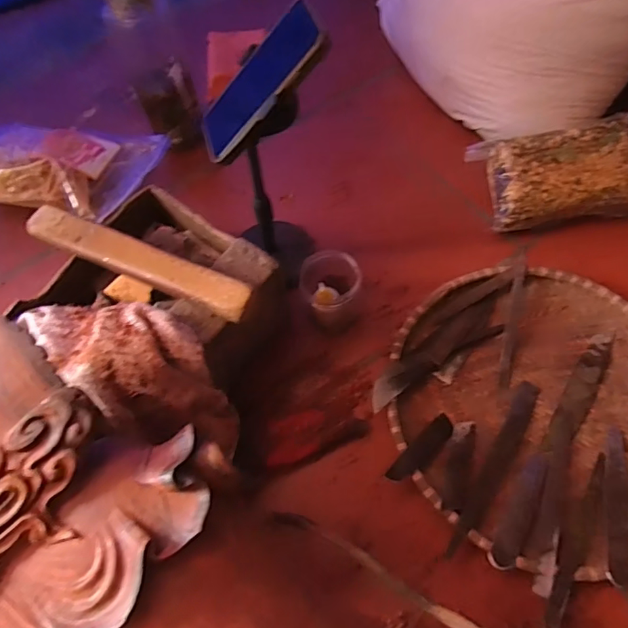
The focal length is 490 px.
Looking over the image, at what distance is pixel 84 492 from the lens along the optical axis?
0.328 m

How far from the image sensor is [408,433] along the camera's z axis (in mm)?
550

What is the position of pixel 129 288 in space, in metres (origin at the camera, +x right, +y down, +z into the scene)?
(-0.219, -0.030, 0.585)

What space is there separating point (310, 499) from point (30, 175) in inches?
22.94

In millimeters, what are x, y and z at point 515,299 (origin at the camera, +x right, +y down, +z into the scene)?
(251, -19, 612)

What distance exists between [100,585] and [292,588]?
0.121m

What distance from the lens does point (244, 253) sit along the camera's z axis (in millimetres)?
531

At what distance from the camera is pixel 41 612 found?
308 millimetres

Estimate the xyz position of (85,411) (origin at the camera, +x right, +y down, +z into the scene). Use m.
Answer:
(-0.155, 0.066, 0.334)

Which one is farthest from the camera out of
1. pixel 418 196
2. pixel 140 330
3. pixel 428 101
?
pixel 428 101

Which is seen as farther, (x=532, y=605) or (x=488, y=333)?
(x=488, y=333)

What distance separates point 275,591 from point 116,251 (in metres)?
0.366

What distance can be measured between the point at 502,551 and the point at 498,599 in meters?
0.043

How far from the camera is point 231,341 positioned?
0.604m

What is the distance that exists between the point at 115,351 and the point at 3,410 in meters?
0.111

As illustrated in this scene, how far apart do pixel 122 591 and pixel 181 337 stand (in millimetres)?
216

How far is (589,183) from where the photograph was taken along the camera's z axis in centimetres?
64.0

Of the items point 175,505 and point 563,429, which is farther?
point 563,429

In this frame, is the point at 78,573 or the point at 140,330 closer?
the point at 78,573

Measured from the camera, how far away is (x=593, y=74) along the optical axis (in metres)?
0.657

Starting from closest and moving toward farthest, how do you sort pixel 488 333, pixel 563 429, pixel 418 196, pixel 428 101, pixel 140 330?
1. pixel 140 330
2. pixel 563 429
3. pixel 488 333
4. pixel 418 196
5. pixel 428 101

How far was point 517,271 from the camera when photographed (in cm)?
61.1

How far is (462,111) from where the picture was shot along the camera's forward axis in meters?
0.763
